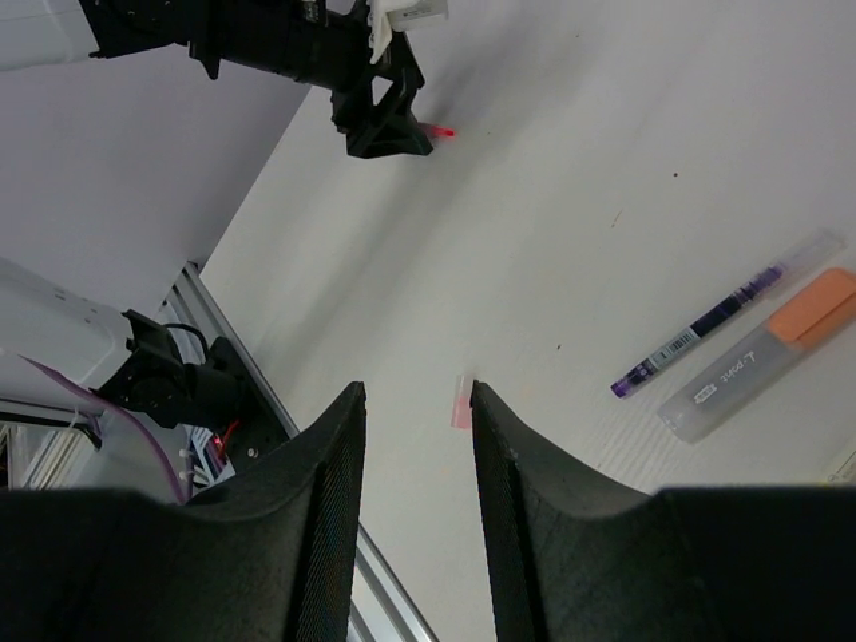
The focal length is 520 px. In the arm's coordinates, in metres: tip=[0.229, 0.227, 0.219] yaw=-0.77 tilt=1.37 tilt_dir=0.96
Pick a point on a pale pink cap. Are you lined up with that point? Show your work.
Pale pink cap: at (462, 403)
Going straight down, the gripper lands at: (643, 481)
Offset right in the image ≈ -0.121 m
Offset up in the image ≈ 0.070 m
Image right, in the arm's axes = (cos(yaw), sin(yaw)) = (cos(-0.77), sin(-0.77)) = (0.718, -0.696)
Image up, in the arm's axes = (-sin(yaw), cos(yaw)) = (0.696, 0.718)
Move = offset right · image right + offset up · image up = -0.121 · (0.718, -0.696) + 0.070 · (0.696, 0.718) = (-0.038, 0.134) m
Goal = tip + move = (0.229, 0.227) + (-0.038, 0.134) = (0.191, 0.361) m
Distance to move = √((-0.038)² + 0.134²) = 0.139 m
Lined up (within 0.02 m)? 0.139 ≥ 0.02, so no
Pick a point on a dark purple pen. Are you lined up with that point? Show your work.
Dark purple pen: at (716, 320)
Going straight down, the gripper lands at: (643, 481)
Offset right in the image ≈ 0.059 m
Offset up in the image ≈ 0.081 m
Image right, in the arm's axes = (cos(yaw), sin(yaw)) = (cos(-0.77), sin(-0.77)) = (0.718, -0.696)
Image up, in the arm's axes = (-sin(yaw), cos(yaw)) = (0.696, 0.718)
Move = offset right · image right + offset up · image up = 0.059 · (0.718, -0.696) + 0.081 · (0.696, 0.718) = (0.099, 0.017) m
Goal = tip + move = (0.229, 0.227) + (0.099, 0.017) = (0.328, 0.244) m
Distance to move = √(0.099² + 0.017²) = 0.100 m
Lined up (within 0.02 m)? 0.100 ≥ 0.02, so no
